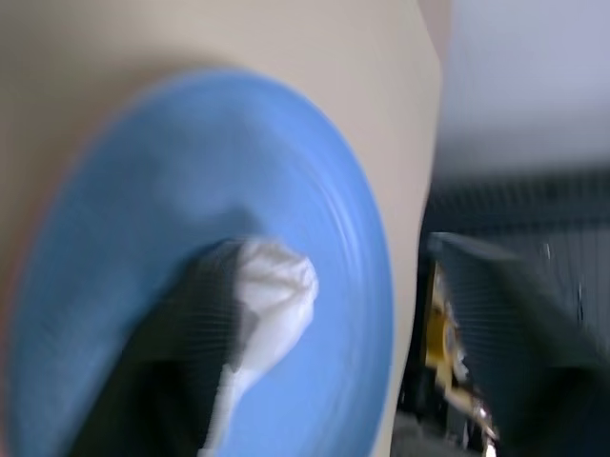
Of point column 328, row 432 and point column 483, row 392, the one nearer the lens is point column 483, row 392.
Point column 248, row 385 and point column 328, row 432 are 7.5 cm apart.
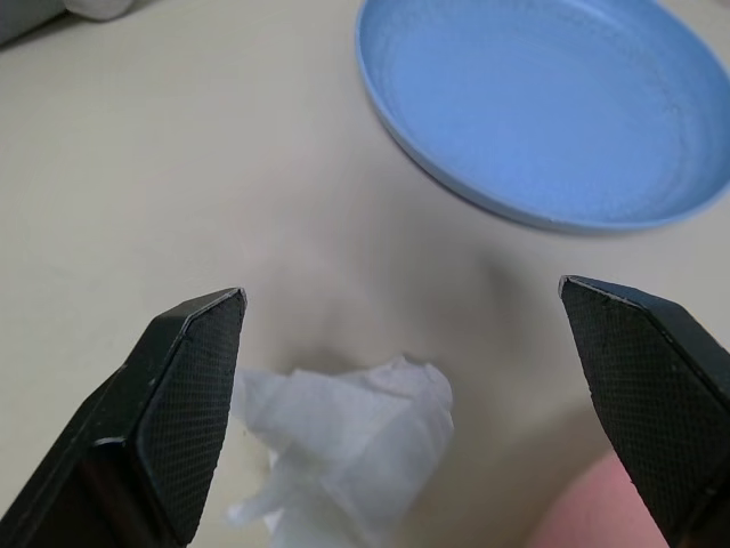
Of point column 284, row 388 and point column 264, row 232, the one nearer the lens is point column 284, row 388.
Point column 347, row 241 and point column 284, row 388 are 6.8 cm apart.
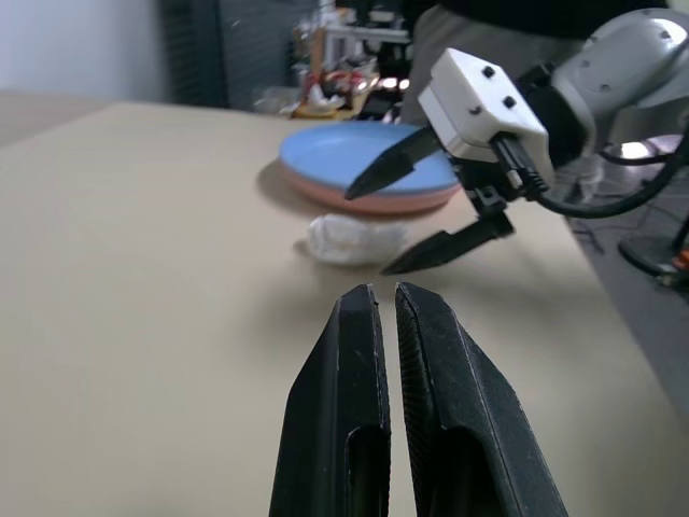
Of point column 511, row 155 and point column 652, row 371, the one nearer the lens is point column 511, row 155.
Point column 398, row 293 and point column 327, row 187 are 26.7 cm apart.
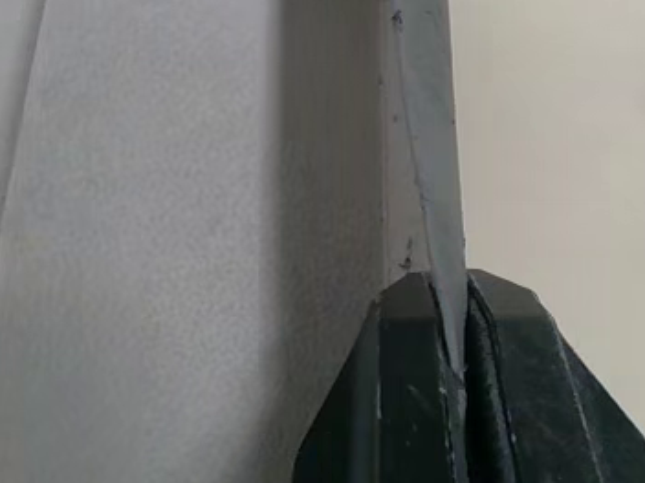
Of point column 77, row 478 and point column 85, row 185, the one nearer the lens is point column 77, row 478.
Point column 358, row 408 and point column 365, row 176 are 6.0 cm apart.
